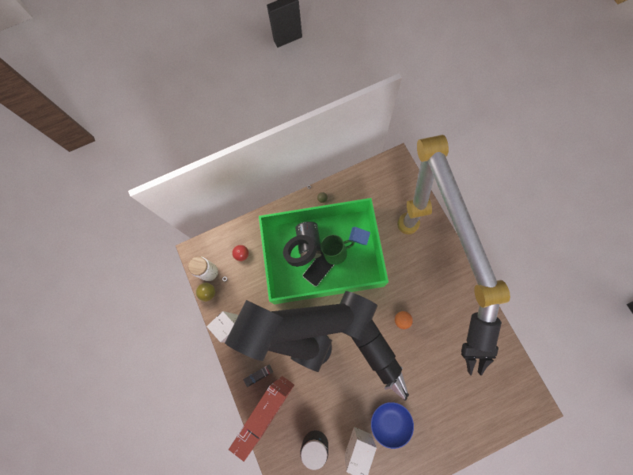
Quick one: depth of point (104, 267), in feet? Return JSON. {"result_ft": 7.4}
Quick one: depth of the mug at pixel (334, 248), in feet? Return JSON. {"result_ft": 4.6}
Quick one: depth of point (358, 221), in feet? Return JSON. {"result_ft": 4.8}
Quick one: depth of the box at pixel (261, 418), in feet? Return JSON. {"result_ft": 3.4}
Quick one: depth of point (488, 354), in feet? Return JSON. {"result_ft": 3.4}
Quick one: depth of point (442, 158), in feet? Return JSON. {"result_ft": 3.3}
Tell me which of point (374, 268) and point (600, 334) sits nearer to the lens. Return JSON. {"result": "point (374, 268)"}
How much distance separates the camera from point (207, 296), in feet? Return JSON. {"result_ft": 4.4}
